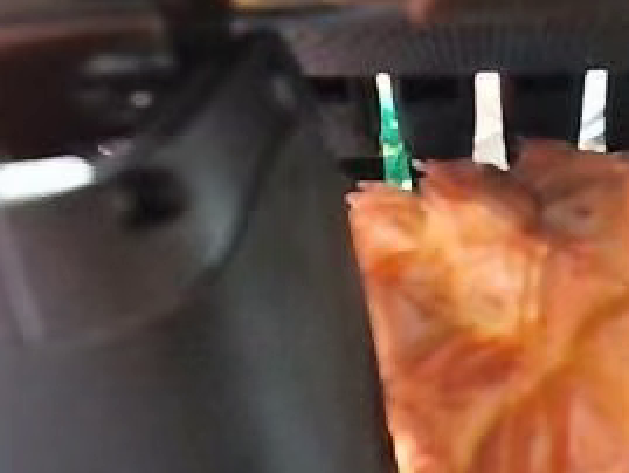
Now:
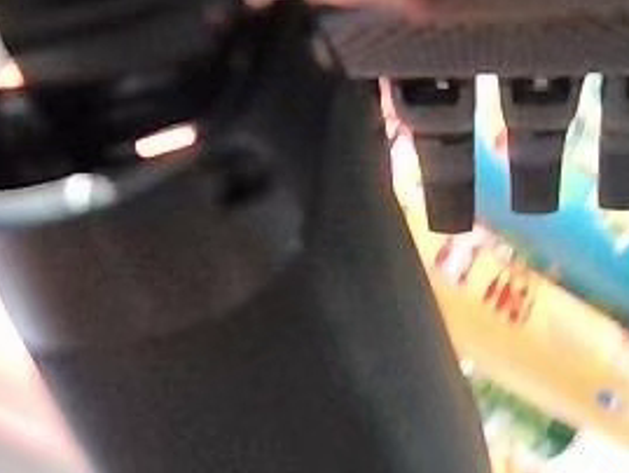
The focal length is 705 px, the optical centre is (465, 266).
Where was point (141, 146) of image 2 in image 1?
moved
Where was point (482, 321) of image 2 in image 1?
hidden
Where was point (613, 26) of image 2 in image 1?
on the gripper
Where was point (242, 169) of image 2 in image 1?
on the gripper
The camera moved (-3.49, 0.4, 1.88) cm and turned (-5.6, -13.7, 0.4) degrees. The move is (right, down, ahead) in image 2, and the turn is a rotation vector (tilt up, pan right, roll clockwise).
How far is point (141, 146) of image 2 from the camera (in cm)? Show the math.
Same point in image 1: it moved, so can't triangulate
Estimated depth ≈ 5.4 cm
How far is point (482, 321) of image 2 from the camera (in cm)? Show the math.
Same point in image 1: hidden, so can't triangulate
Estimated depth ≈ 36.5 cm
